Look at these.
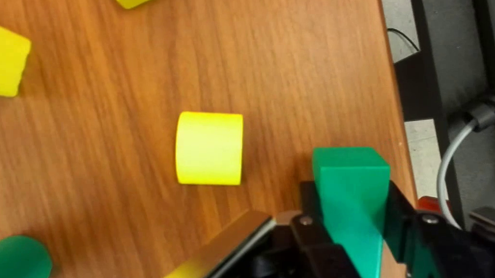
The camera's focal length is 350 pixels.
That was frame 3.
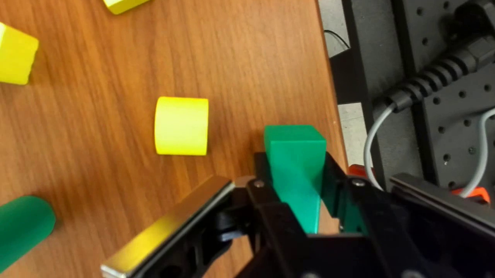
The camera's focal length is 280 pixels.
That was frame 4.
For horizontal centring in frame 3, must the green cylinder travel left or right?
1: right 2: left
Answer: 1: right
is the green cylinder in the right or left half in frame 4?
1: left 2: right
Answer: 1: left
